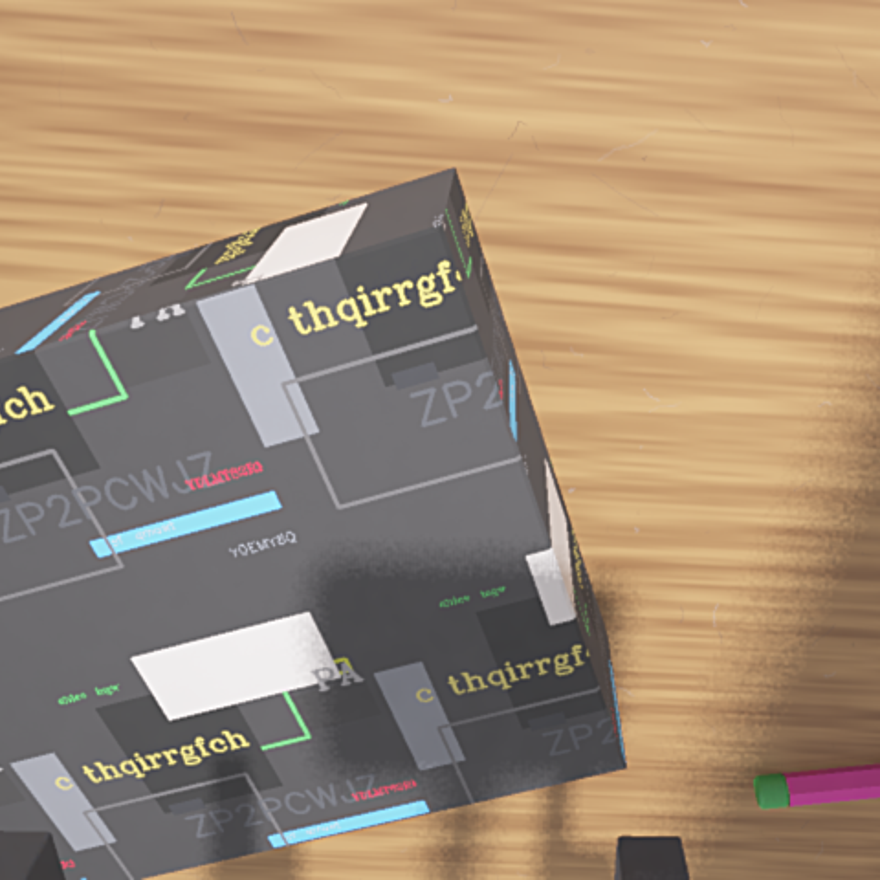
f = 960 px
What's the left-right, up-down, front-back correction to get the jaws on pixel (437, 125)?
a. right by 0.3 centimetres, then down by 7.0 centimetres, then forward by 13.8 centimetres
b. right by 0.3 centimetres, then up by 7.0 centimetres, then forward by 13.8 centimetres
b.
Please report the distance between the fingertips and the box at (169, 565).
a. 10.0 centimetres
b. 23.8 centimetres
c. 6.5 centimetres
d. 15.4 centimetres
a.
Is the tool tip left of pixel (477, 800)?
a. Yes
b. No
a.
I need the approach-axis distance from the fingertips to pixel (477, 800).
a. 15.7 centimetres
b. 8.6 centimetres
b.
